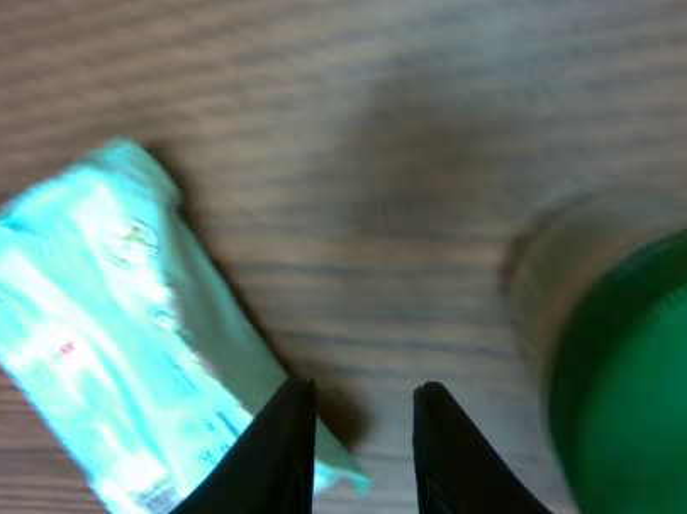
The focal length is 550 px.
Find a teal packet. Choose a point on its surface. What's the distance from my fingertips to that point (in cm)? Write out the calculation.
Where the fingertips would meet: pixel (369, 408), depth ≈ 9.5 cm
Teal packet: pixel (82, 282), depth ≈ 15.2 cm
Ahead = object depth − fingertip depth = 15.2 − 9.5 = 5.7 cm
Right of the fingertips ≈ -8.0 cm
Down from the fingertips ≈ -1.4 cm
Total distance = √(ahead² + right² + down²) = √(5.7² + (-8.0)² + (-1.4)²) = 9.9 cm
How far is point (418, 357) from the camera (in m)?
0.169
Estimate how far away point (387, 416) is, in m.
0.173
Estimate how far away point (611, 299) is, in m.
0.094
